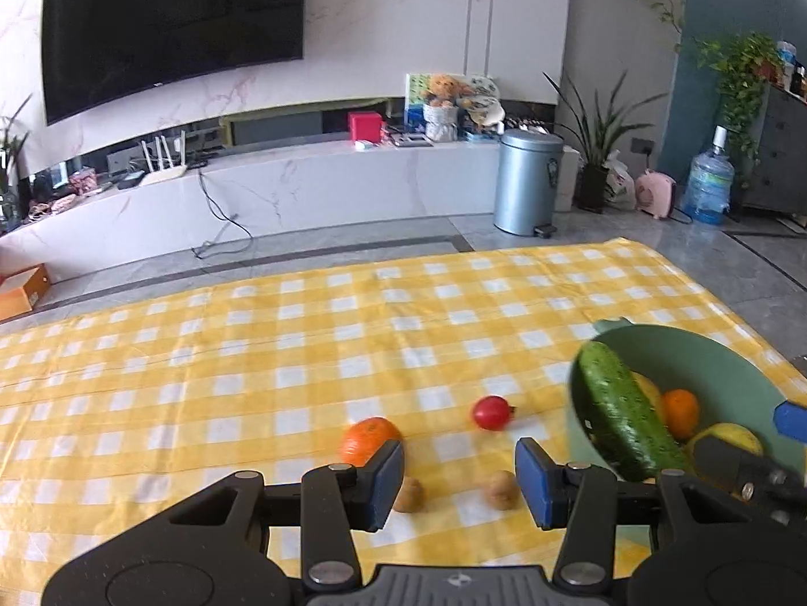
Q1. Give me the range from the camera to the red fruit. Answer in cm.
A1. 33.9

Q2. Give me the range from the camera to the grey bin. Answer in cm.
A2. 153.9

Q3. Give me the range from the camera to the green bowl. Answer in cm.
A3. 31.5

Q4. Give me the range from the camera to the white TV console. Answer in cm.
A4. 153.1

Q5. Give me the range from the camera to the cucumber. Answer in cm.
A5. 26.3

Q6. Jaw opening for the red fruit, in cm?
A6. 3.1

